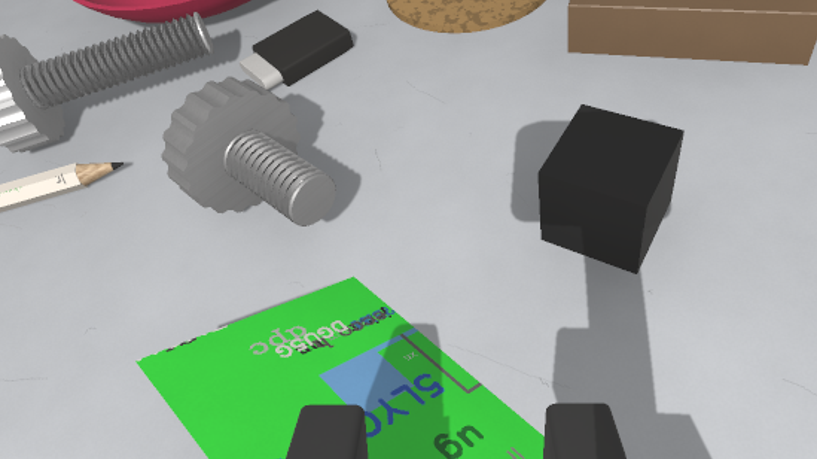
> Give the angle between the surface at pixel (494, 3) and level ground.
about 0 degrees
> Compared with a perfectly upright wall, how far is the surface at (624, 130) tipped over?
about 90 degrees
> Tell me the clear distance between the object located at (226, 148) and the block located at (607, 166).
about 6.8 cm
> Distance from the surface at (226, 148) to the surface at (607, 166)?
about 12.9 cm
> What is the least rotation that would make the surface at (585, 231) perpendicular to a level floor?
about 0 degrees
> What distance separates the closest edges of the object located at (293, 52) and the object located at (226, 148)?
about 4.0 cm
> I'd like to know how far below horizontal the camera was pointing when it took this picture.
about 50 degrees
